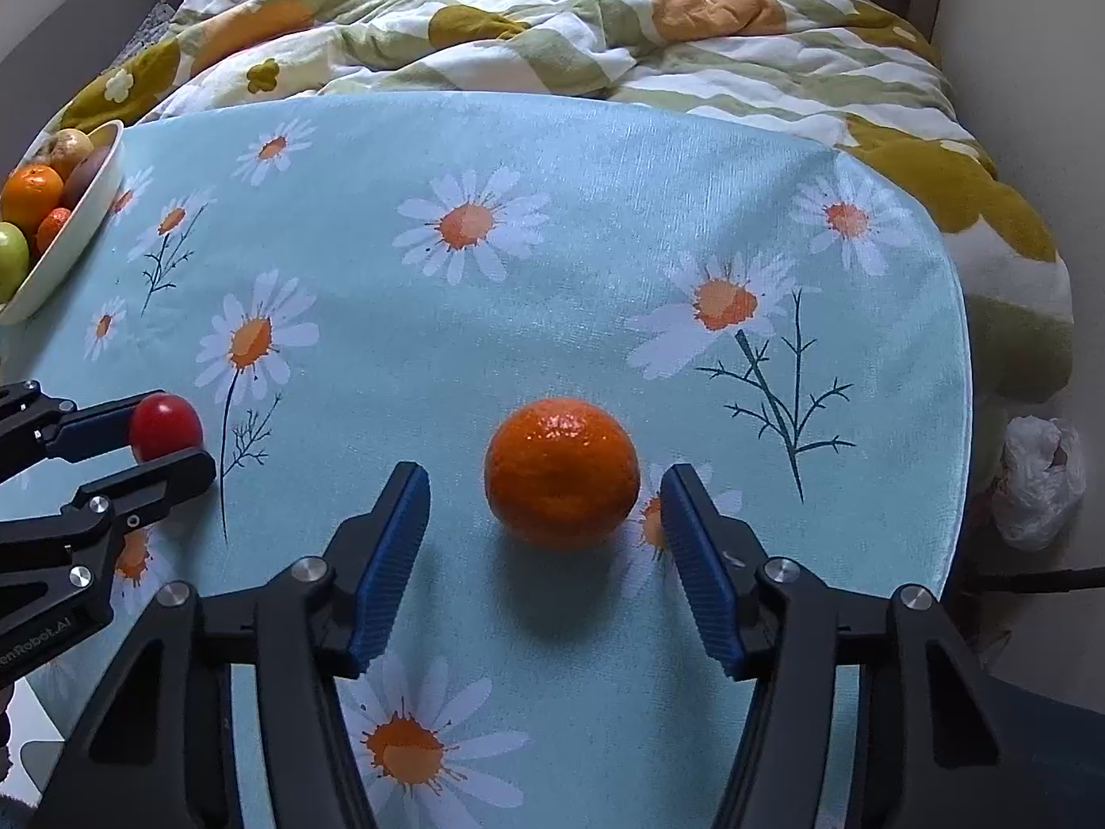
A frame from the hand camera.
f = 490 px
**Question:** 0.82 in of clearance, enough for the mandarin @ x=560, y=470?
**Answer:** no

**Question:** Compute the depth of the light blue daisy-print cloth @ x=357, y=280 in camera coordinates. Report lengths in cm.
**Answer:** 17.4 cm

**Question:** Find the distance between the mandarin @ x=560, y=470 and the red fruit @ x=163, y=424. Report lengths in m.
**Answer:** 0.134 m

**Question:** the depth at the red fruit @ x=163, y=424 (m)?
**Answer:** 0.127 m

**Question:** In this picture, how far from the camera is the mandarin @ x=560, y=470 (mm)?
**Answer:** 103 mm

